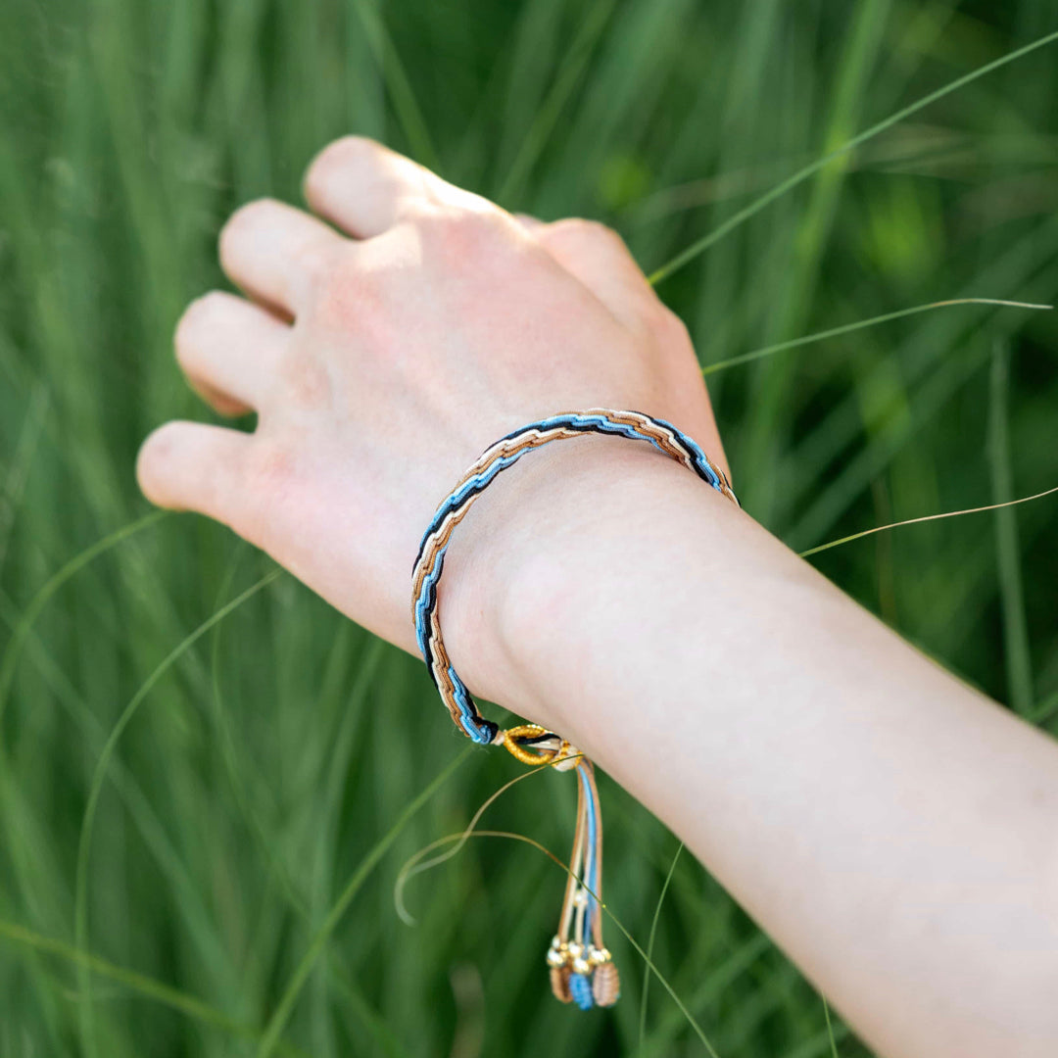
Length of the hanging tassel at 583,910? [millimeters] Reply in plain English.
I'd guess 44 millimeters.
How far back from the lens is the hanging tassel at 583,910? [millimeters] Reply in plain English.
Close to 268 millimeters.
How far does the camera sit from the braided bracelet at 539,743? [millimeters] Reply in plain English.
It's about 260 millimeters away.
